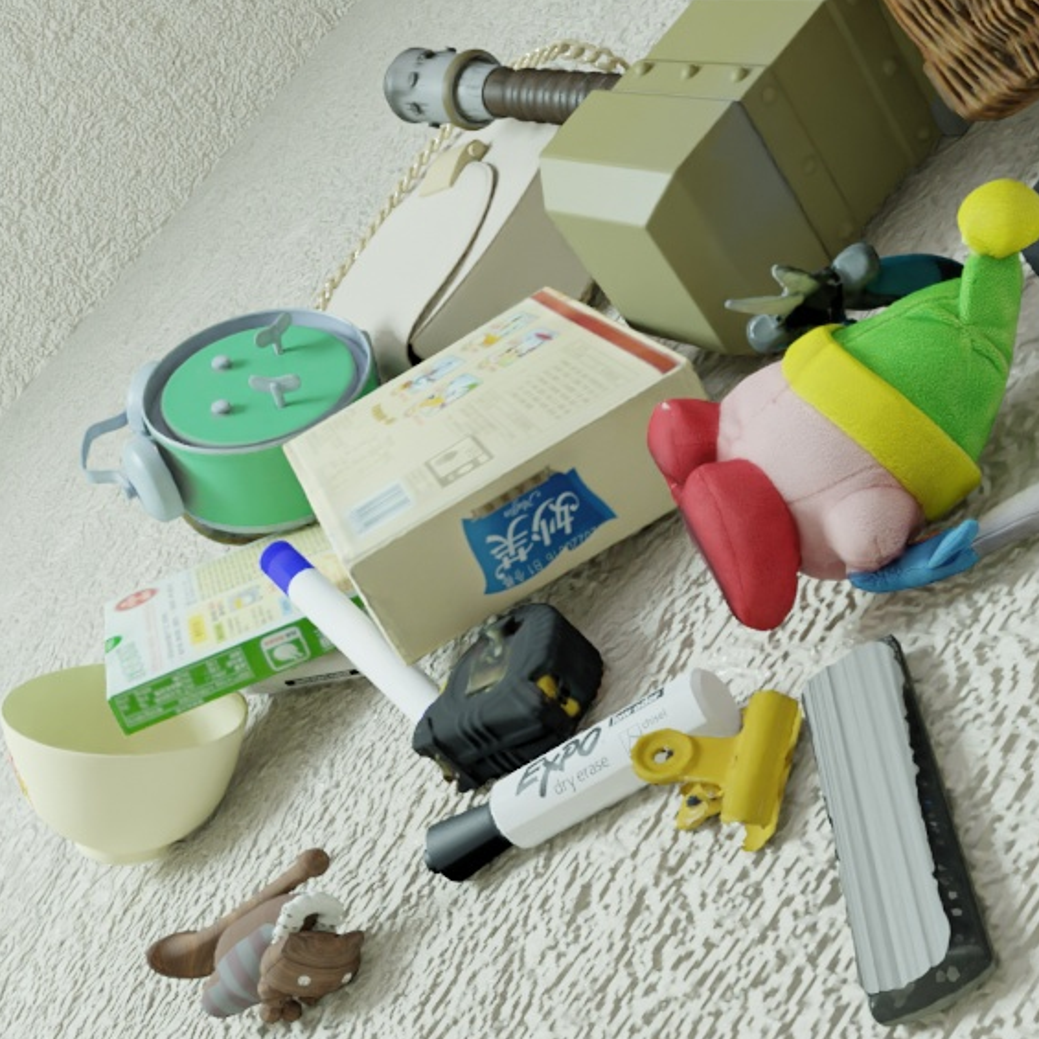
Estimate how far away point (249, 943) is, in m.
0.60
